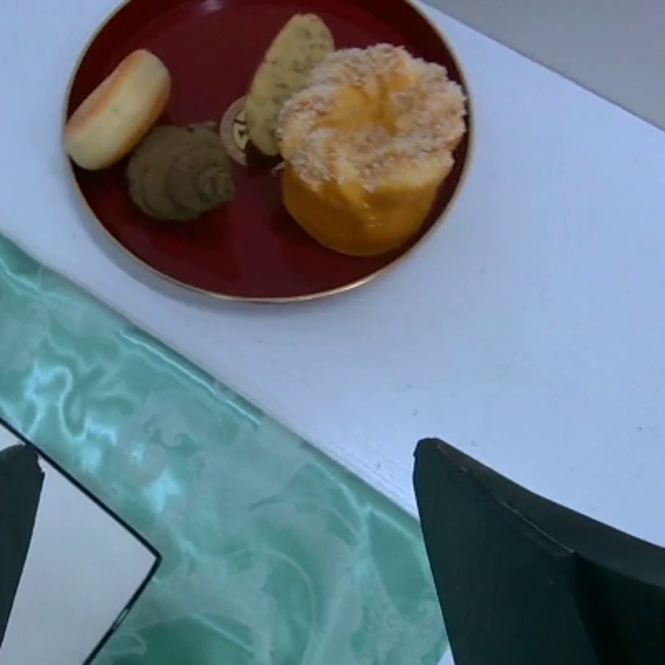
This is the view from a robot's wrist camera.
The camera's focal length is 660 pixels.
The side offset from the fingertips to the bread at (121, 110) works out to 8 cm left.
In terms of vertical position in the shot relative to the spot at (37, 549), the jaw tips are further up.
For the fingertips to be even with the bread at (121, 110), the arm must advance 32 cm.
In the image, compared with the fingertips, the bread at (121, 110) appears higher.
